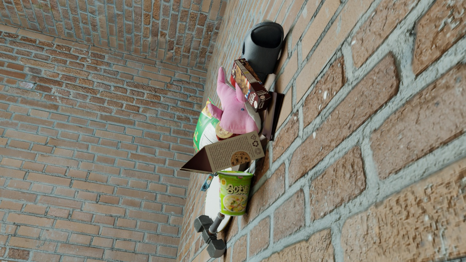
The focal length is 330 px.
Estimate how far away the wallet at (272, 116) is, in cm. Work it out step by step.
Edges: (277, 92), (266, 138)
Physical size across the view ≈ 11.8 cm
Apparent size = sqrt((277 - 266)^2 + (138 - 92)^2) = 47 px
Depth = focal length * physical size / apparent size = 330 * 11.8 / 47 = 82.9 cm
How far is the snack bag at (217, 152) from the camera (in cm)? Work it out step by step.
Edges: (179, 169), (260, 142)
Physical size across the view ≈ 21.8 cm
Apparent size = sqrt((260 - 179)^2 + (169 - 142)^2) = 85 px
Depth = focal length * physical size / apparent size = 330 * 21.8 / 85 = 84.6 cm
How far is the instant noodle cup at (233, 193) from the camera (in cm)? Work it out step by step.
Edges: (235, 171), (235, 215)
Physical size across the view ≈ 12.0 cm
Apparent size = 215 - 171 = 44 px
Depth = focal length * physical size / apparent size = 330 * 12.0 / 44 = 90.0 cm
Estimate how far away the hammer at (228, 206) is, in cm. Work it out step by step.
Edges: (247, 172), (209, 255)
Physical size across the view ≈ 27.9 cm
Apparent size = sqrt((247 - 209)^2 + (255 - 172)^2) = 91 px
Depth = focal length * physical size / apparent size = 330 * 27.9 / 91 = 101.2 cm
